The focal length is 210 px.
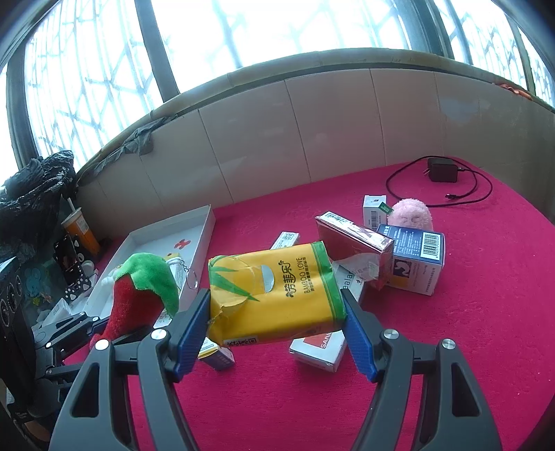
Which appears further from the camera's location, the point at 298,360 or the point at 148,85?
the point at 148,85

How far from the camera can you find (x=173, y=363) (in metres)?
0.065

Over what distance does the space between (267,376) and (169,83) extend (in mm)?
705

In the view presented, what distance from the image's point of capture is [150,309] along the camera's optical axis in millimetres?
136

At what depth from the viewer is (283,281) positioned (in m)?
0.114

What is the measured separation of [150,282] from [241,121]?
0.405 m

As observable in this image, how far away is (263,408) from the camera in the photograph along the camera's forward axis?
0.151m

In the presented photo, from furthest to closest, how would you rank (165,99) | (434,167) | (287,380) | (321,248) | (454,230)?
1. (165,99)
2. (434,167)
3. (454,230)
4. (287,380)
5. (321,248)

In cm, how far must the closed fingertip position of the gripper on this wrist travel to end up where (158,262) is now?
9.6

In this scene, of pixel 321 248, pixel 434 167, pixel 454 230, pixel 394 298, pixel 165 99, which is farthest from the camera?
pixel 165 99

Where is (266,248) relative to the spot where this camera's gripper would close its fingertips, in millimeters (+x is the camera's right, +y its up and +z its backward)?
(-13, 16, -218)

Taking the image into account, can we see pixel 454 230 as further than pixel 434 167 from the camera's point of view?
No

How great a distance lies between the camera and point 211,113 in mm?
408

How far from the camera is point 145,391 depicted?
44 mm

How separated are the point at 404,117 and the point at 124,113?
918 mm

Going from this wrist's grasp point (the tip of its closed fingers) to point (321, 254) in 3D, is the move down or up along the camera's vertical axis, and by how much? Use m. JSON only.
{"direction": "up", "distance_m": 0.026}

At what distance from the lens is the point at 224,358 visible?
0.188 metres

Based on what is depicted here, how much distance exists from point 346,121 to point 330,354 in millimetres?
456

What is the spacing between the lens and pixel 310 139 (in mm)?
443

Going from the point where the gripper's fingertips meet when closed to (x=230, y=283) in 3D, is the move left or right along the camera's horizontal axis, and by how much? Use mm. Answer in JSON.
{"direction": "left", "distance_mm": 26}

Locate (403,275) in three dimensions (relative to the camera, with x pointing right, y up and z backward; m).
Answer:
(0.136, -0.042, -0.194)

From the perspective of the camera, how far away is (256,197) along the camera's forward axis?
1.701 feet

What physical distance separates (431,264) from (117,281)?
10.91 inches

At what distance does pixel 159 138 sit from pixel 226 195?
0.231m

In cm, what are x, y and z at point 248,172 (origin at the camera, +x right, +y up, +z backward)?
(-6.2, 15.0, -49.0)

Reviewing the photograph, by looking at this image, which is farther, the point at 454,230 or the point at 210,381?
the point at 454,230

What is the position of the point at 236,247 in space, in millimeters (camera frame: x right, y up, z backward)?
(-66, -21, -371)
